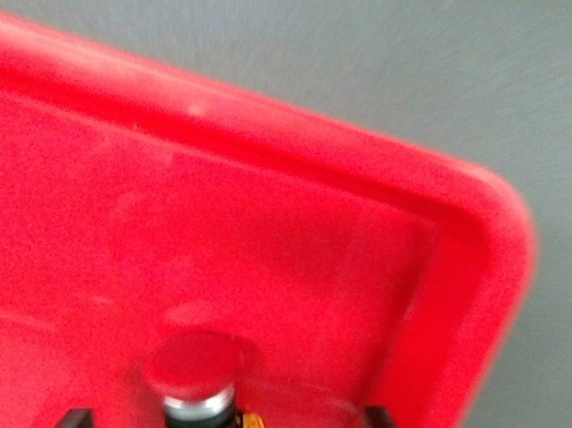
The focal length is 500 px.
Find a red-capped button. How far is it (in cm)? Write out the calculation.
Location: (196, 364)
Edge pixels: (145, 366), (239, 366)
Size in the image = 239 - 145 = 94 px
True size ~ 3.8 cm
Depth = focal length * true size / size in the image = 500 * 3.8 / 94 = 20.2 cm
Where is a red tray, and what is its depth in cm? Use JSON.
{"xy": [67, 201], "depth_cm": 18.5}
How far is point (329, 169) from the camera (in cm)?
18.2
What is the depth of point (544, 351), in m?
0.219
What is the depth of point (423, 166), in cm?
16.8
